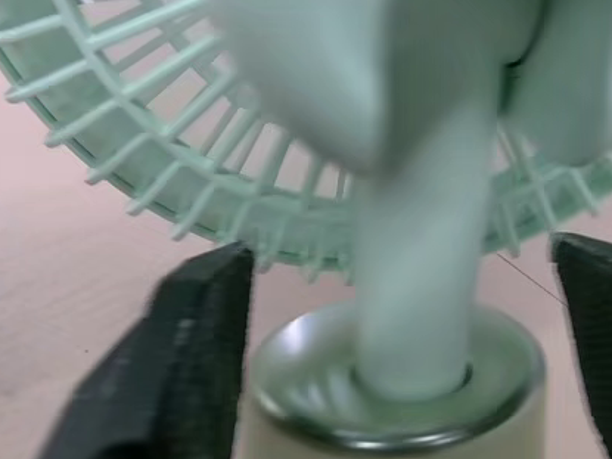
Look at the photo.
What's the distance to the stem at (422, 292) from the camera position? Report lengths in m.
0.086 meters
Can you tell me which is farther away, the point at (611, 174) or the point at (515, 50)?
The point at (611, 174)
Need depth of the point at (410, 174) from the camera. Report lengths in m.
0.073 meters
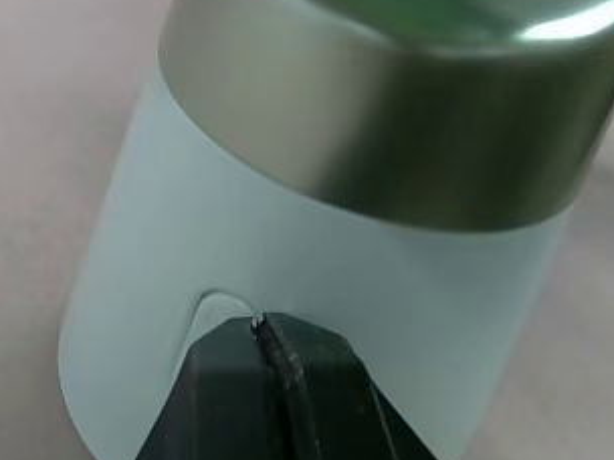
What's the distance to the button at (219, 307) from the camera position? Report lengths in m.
0.105 meters
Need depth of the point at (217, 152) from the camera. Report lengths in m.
0.101 meters
